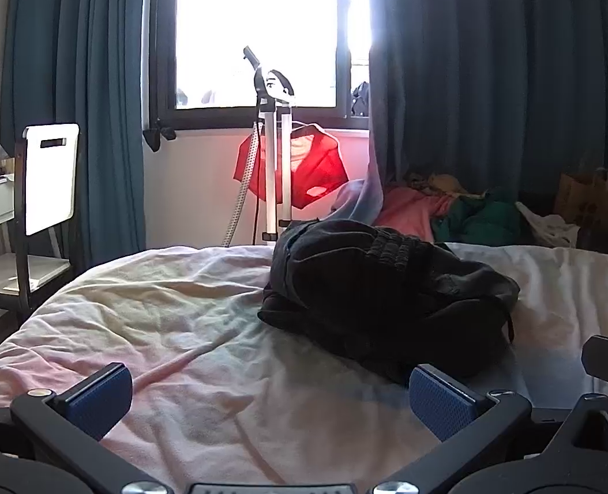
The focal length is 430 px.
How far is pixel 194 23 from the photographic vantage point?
179.1 cm

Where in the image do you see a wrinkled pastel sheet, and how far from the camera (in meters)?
(176,324), 0.540 meters

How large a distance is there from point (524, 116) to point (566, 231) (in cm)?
56.0

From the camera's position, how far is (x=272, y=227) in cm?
136.0

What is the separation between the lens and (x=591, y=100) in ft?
5.499

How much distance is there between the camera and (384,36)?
1528mm

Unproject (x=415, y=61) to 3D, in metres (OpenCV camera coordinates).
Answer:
(0.462, -0.751, 1.601)

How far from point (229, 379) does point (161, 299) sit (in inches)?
8.01

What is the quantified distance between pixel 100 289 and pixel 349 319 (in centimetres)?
38.0

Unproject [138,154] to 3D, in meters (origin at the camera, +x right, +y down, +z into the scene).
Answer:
(-0.711, -0.410, 1.749)

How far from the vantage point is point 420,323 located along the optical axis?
46.9 centimetres

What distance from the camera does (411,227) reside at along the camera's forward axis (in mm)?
1463

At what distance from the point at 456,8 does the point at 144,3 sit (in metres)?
1.355

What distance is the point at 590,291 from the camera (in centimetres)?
67.6

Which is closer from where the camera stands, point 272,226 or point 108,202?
point 272,226

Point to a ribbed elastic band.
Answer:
(389, 248)

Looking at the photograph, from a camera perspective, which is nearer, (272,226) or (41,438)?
(41,438)

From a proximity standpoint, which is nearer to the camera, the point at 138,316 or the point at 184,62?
the point at 138,316

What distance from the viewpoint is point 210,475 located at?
0.300m
